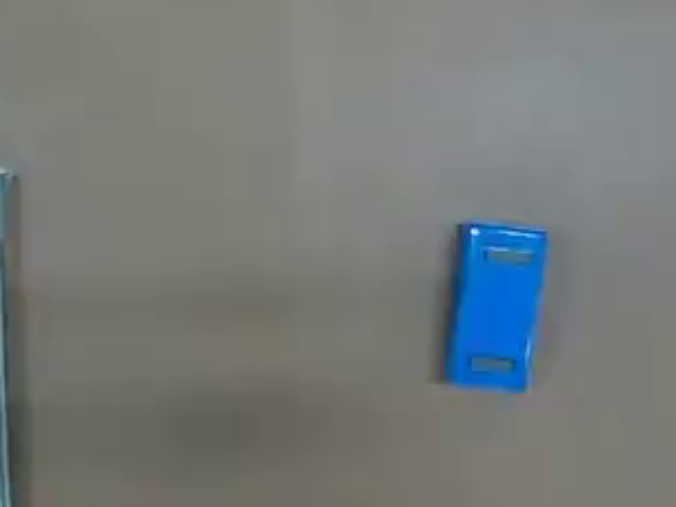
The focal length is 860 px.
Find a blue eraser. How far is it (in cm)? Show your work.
Pixel: (499, 256)
Endpoints: (489, 387), (505, 225)
Apparent size = √((505 − 489)² + (387 − 225)²) = 163 px
True size ≈ 10.8 cm
Depth = focal length × true size / apparent size = 860 × 10.8 / 163 = 57.0 cm
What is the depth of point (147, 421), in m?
0.611
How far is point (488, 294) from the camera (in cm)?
56.4
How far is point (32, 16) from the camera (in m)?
0.582
